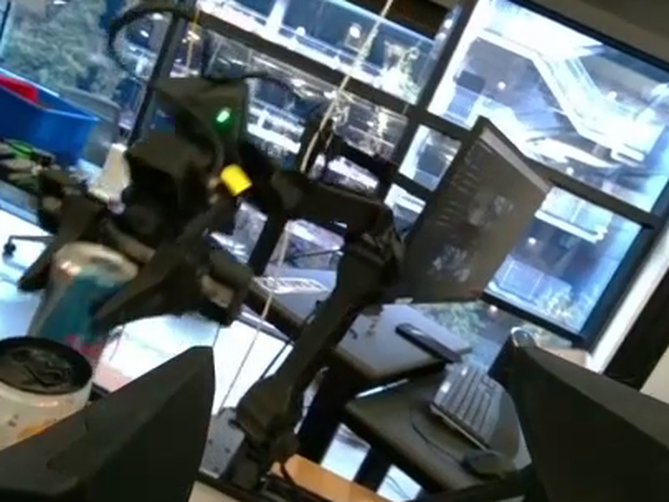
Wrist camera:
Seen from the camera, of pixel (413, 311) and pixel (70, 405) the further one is pixel (413, 311).
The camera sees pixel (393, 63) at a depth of 346.0 cm.
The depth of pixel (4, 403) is 25.6 cm.
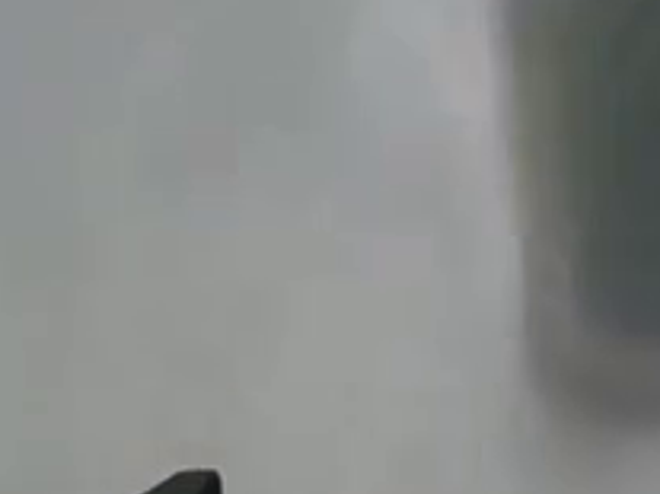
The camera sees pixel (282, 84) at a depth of 29.6 cm.
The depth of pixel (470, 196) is 26.8 cm.
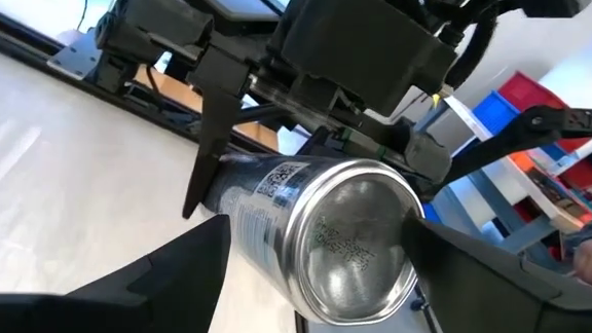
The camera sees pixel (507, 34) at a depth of 310.6 cm.
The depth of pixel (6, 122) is 40.3 cm.
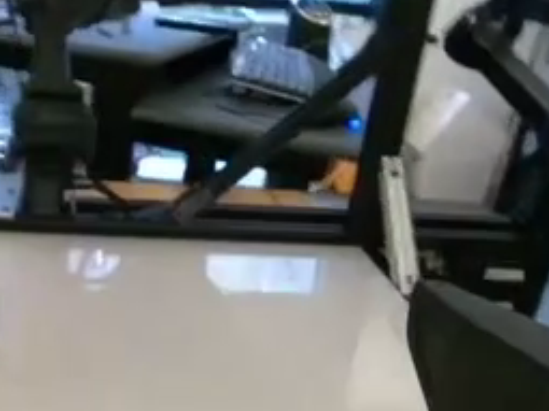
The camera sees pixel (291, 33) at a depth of 202.3 cm.
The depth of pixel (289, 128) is 76.1 cm.
